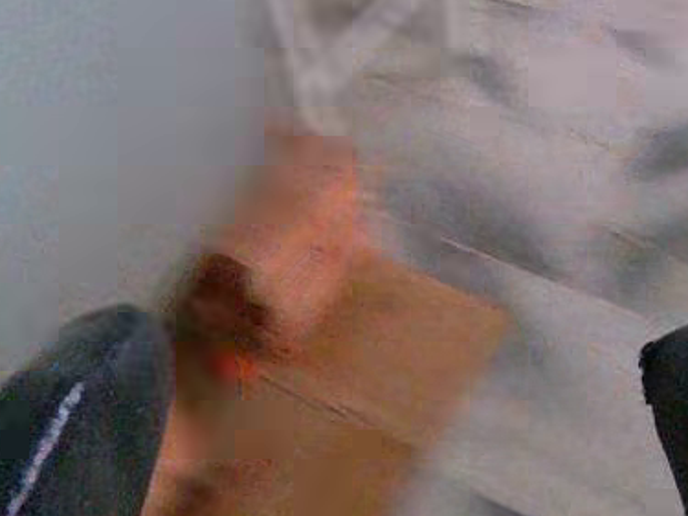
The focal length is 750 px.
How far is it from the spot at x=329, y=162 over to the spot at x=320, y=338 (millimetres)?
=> Approx. 216 mm
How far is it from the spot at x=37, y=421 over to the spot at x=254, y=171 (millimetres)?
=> Approx. 758 mm
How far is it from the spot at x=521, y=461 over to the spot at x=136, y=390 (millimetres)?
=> Approx. 805 mm
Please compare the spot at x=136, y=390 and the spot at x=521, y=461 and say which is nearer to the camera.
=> The spot at x=136, y=390
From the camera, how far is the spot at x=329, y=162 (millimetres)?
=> Approx. 856 mm
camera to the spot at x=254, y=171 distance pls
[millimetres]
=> Approx. 816 mm
